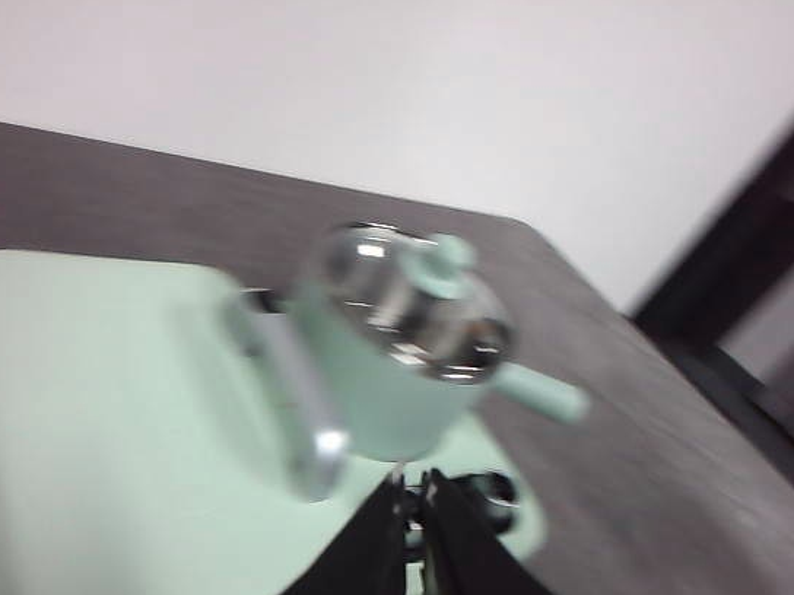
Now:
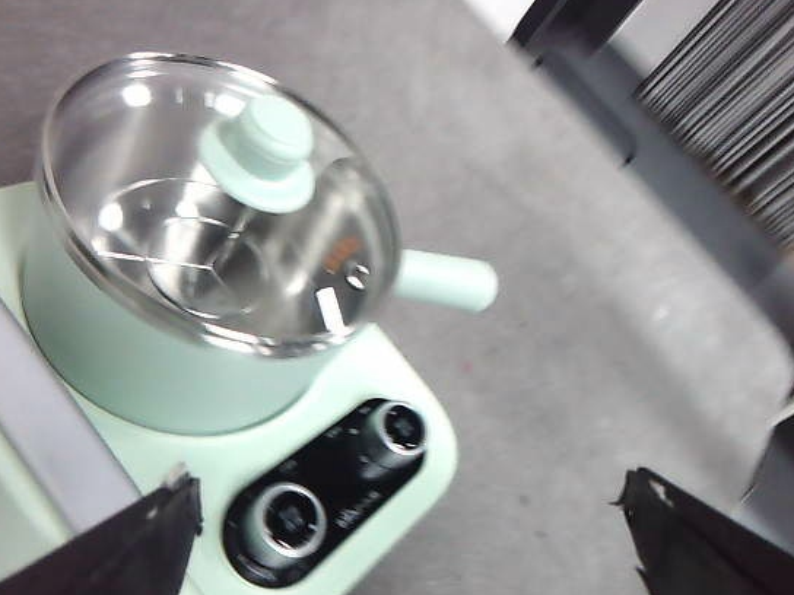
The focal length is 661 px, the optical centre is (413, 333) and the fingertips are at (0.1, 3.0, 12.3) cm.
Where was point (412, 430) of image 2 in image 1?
[507, 491]
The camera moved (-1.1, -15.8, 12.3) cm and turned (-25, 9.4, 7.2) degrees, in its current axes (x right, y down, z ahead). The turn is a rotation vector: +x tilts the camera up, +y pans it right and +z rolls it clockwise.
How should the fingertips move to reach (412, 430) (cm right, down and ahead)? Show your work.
Match in image 1: (507, 491)
Lens distortion: small
Corrected for the turn = (507, 491) rotated by (25, -9.4, -7.2) degrees = (397, 192)
Shift in y = 192 − 430 = -238 px
Pixels from centre = 192 − 333 = -141 px
Depth = (focal length × move down − pixels from centre × move ahead) ÷ shift = (661 × (-15.8) − (-141) × 12.3) ÷ (-238) = (-10443.8 − (-1734.3)) ÷ (-238) = -8709.5 ÷ (-238) = 36.6 cm
Right of the camera = (x − centre x) × depth ÷ focal length = (412 − 413) × 36.6 ÷ 661 = -0.1 cm
Down from the camera = (y − centre y) × depth ÷ focal length = (430 − 333) × 36.6 ÷ 661 = 5.4 cm
Offset = (right, down, depth) − fingertips = (-0.1, 5.4, 36.6) − (0.1, 3.0, 12.3) = (-0.2, 2.4, 24.3) cm
Would closing now pinch that exact spot? no
